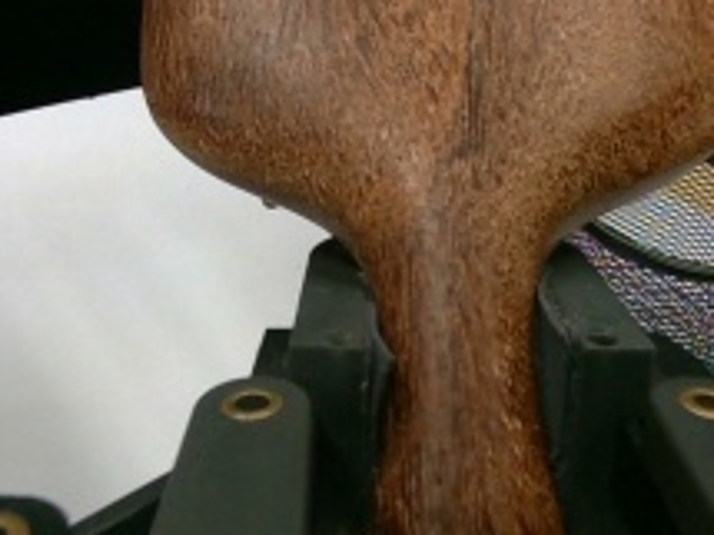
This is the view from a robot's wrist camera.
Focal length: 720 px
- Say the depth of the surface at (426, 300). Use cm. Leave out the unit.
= 8.1
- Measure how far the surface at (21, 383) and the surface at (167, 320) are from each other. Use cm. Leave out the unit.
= 6.5
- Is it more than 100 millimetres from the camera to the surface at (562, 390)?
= No
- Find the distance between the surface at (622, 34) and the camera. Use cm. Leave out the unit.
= 8.6
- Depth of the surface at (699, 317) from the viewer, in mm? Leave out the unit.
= 222
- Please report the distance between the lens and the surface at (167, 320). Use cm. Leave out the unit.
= 33.2
